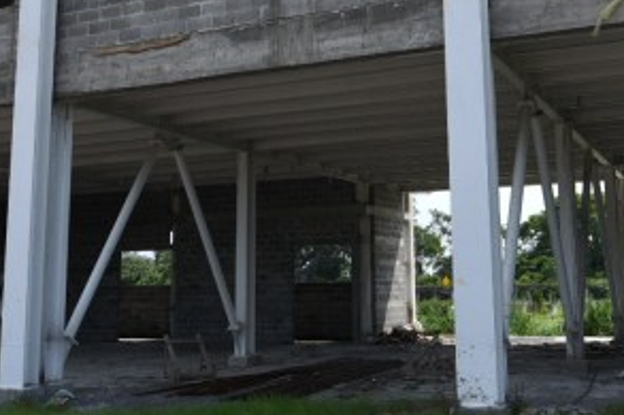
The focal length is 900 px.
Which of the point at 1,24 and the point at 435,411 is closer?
the point at 435,411

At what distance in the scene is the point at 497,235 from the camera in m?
8.77

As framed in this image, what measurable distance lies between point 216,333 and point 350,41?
1257cm

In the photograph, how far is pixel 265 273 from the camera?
20973 mm

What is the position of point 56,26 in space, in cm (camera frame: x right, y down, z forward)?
(-333, -238, 1178)

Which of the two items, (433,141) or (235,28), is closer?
(235,28)

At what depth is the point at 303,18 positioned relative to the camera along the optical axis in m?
10.0

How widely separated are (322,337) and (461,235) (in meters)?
13.9

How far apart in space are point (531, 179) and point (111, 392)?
430 inches

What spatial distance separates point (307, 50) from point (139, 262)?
136 ft

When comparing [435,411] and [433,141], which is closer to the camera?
[435,411]

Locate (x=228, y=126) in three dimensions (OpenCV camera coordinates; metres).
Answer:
(-1.31, -1.30, 14.31)

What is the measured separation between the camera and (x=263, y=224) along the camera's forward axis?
69.6 feet

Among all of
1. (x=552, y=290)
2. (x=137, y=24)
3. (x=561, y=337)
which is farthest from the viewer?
(x=552, y=290)

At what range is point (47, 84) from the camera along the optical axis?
38.1 feet

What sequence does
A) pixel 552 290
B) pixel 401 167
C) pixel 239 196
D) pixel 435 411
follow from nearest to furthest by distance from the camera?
pixel 435 411, pixel 239 196, pixel 401 167, pixel 552 290

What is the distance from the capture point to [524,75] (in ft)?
36.2

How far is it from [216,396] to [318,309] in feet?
36.1

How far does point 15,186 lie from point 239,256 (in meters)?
4.91

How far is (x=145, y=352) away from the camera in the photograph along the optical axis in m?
19.9

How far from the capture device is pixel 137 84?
11141 millimetres

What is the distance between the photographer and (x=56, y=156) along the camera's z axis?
11951mm

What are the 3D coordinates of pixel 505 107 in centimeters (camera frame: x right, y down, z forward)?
(295, -152, 1339)
